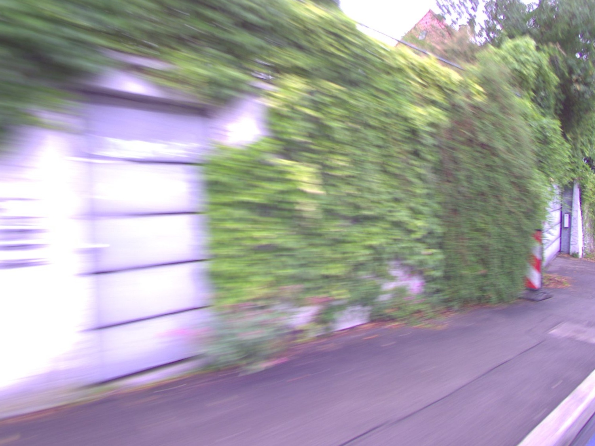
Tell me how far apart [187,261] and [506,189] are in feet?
15.9

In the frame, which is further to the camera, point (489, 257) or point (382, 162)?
point (489, 257)

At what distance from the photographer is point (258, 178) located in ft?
12.5

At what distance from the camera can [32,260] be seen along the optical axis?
8.89 ft

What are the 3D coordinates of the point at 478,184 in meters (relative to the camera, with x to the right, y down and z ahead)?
(2.66, -0.55, 5.70)

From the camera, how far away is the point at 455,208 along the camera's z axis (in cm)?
584

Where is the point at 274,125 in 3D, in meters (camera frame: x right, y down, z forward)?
(-0.23, -0.93, 3.89)

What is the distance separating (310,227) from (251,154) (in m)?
1.04

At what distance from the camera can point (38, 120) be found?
9.21 feet

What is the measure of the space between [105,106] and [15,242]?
45.1 inches

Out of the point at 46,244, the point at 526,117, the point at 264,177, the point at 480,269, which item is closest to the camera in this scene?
the point at 46,244

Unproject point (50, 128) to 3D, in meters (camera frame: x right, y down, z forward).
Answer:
(-1.75, -0.65, 2.83)

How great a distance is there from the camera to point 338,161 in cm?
436

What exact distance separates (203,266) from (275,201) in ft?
3.02

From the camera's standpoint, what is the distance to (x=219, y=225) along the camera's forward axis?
3.57 meters

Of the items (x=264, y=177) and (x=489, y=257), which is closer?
(x=264, y=177)

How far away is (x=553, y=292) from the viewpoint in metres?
6.90

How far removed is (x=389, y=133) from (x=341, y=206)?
117cm

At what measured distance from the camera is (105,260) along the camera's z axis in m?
3.12

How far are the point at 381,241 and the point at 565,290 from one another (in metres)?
4.95

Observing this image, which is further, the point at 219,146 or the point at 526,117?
the point at 526,117

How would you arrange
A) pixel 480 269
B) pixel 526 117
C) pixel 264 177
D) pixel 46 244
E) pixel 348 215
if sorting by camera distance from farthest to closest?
pixel 526 117
pixel 480 269
pixel 348 215
pixel 264 177
pixel 46 244

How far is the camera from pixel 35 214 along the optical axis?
2.73 m
